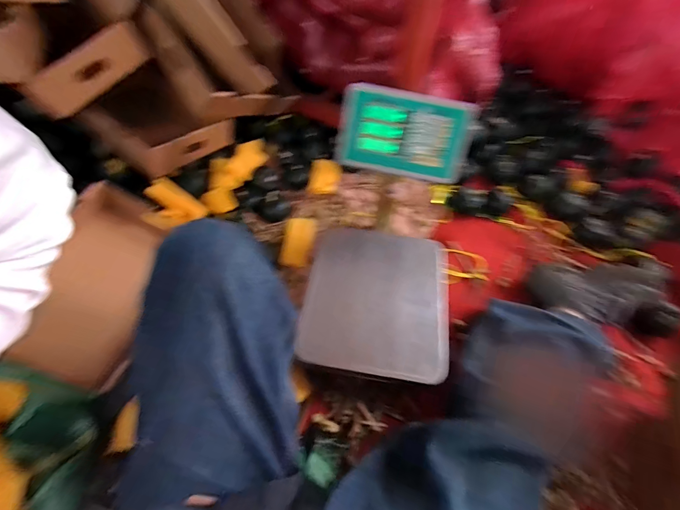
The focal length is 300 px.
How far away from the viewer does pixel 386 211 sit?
30.51 inches

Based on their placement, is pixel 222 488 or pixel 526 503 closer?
pixel 222 488

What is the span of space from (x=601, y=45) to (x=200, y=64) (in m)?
1.22

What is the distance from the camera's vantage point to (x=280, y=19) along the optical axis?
87.5 cm

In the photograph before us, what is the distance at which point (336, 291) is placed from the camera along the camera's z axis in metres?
0.64

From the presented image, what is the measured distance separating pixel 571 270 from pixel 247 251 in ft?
2.44

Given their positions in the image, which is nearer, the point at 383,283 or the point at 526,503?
the point at 526,503

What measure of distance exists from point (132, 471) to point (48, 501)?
34.3cm

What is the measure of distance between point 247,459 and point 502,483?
12.63 inches

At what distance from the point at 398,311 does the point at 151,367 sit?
456mm

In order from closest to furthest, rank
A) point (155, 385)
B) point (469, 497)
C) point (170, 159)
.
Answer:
point (155, 385) < point (469, 497) < point (170, 159)

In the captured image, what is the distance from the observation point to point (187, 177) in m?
0.82

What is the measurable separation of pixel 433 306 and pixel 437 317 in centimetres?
2.5

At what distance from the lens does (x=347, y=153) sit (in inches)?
24.19

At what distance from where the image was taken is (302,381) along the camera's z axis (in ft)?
2.06

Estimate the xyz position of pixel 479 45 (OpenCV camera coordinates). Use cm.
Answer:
(39.0, -58.3, 84.1)

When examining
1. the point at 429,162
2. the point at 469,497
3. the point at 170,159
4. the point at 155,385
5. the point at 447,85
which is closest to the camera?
the point at 155,385

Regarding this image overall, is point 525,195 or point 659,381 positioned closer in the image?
point 659,381

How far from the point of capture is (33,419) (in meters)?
0.49

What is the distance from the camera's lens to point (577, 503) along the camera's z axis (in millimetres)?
531

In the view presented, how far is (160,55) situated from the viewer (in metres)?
0.70

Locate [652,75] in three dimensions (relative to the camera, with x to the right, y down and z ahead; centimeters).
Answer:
(96.3, -55.1, 93.0)

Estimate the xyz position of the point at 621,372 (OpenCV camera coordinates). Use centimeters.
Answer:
(60.2, 25.1, 64.5)
